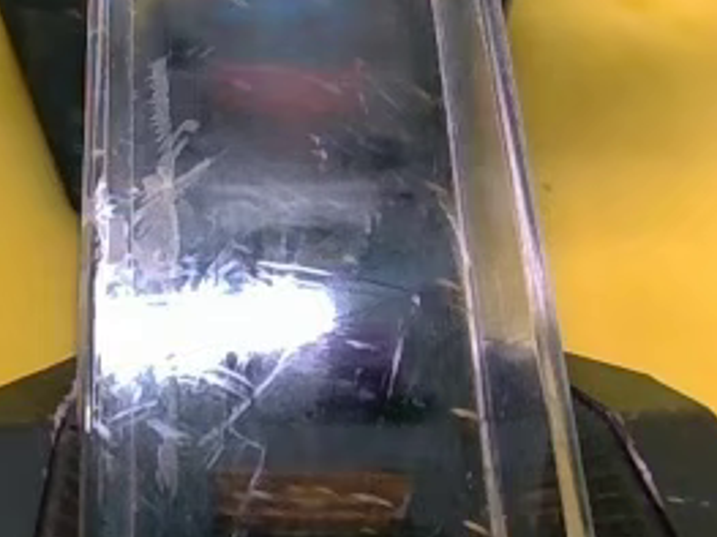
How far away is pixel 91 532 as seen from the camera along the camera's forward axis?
3.25 inches

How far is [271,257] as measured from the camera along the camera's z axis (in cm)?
9.8

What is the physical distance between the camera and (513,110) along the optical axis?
4.16 inches

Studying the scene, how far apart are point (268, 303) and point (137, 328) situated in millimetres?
12

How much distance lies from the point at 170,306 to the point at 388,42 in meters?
0.037

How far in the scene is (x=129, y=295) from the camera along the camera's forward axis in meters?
0.094

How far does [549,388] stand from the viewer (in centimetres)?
9.0

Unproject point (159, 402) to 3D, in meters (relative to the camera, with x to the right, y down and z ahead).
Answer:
(-0.017, 0.011, 0.089)

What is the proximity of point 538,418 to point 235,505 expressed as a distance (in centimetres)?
2.6

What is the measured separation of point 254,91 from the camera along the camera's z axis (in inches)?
4.20

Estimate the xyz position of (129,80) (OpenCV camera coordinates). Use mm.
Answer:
(-23, -19, 105)

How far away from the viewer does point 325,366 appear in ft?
0.307

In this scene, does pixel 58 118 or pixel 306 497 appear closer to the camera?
pixel 306 497

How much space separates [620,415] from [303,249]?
31 mm

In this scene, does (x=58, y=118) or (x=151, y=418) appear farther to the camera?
(x=58, y=118)

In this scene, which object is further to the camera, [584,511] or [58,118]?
[58,118]

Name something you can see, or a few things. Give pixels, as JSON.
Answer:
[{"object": "clear cover", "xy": [323, 328]}]

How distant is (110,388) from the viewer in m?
0.089
